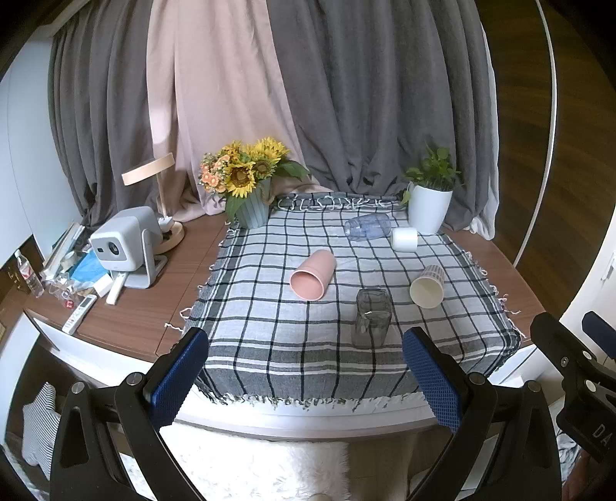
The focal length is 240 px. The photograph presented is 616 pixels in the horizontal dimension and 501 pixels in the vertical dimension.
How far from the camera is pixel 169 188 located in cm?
77.4

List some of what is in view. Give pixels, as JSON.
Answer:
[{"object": "water bottle", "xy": [29, 271]}]

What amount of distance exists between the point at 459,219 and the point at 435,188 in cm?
17.7

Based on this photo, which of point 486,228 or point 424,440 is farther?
point 424,440

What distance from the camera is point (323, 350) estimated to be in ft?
1.28

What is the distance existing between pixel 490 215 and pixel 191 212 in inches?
43.58

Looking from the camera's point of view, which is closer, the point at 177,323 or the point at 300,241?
the point at 177,323

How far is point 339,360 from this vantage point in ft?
1.22

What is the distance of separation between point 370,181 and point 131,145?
907 millimetres

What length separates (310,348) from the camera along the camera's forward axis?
39.4 cm

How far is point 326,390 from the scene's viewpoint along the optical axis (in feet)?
1.30

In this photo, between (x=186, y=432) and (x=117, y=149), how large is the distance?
1.26 metres

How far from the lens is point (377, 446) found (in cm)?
77.0

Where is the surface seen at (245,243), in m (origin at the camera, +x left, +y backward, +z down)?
(0.172, -0.670, -0.052)

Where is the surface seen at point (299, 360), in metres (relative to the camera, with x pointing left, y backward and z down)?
(0.009, -0.374, 0.167)

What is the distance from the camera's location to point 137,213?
491 millimetres

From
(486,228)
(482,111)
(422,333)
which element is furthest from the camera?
(486,228)

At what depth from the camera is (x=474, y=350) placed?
1.135 feet
